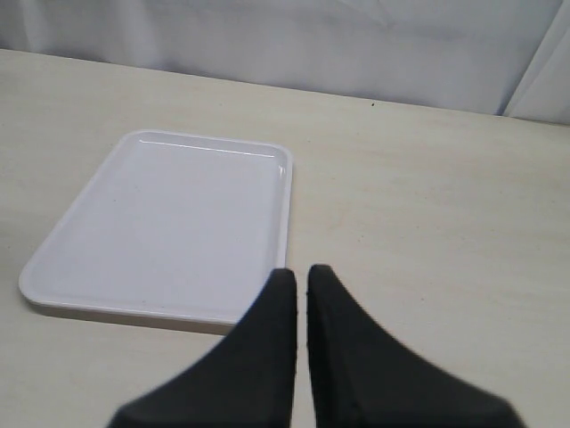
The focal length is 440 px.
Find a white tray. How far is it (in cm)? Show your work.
Pixel: (175, 232)
Edges: (65, 214), (285, 238)
Apparent span = sqrt((285 - 65)^2 + (238 - 214)^2) = 221 px
Real span: about 19.3 cm
Depth = focal length * real span / apparent span = 440 * 19.3 / 221 = 38.4 cm
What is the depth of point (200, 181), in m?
0.46
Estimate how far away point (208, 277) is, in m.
0.35
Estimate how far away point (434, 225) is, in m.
0.43
